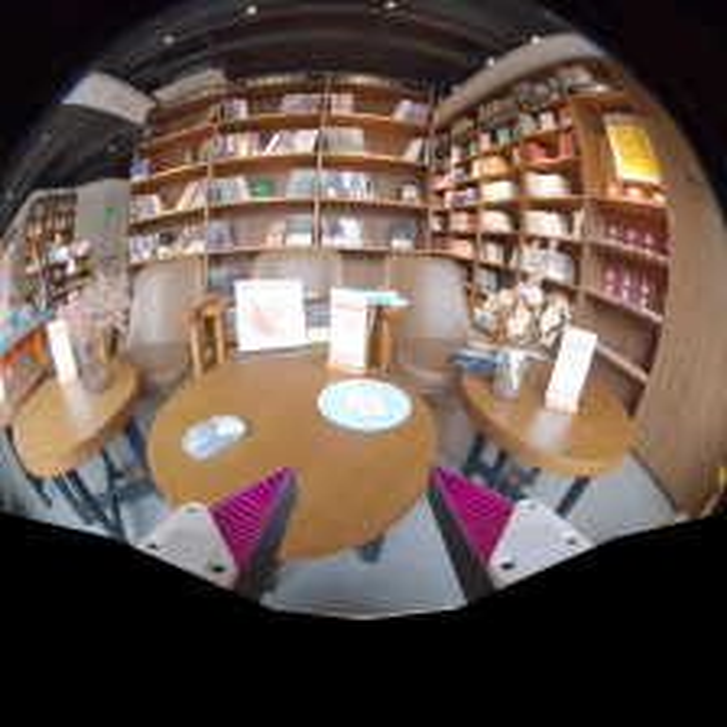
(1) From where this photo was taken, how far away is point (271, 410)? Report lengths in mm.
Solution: Approx. 565 millimetres.
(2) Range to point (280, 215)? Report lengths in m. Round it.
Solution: Approx. 2.05 metres.
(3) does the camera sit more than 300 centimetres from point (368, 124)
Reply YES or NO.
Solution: NO.
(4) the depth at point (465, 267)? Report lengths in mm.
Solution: Approx. 3533 millimetres.
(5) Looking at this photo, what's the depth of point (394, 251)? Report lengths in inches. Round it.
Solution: Approx. 85 inches.
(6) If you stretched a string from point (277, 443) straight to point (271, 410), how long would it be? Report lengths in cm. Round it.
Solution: Approx. 11 centimetres.
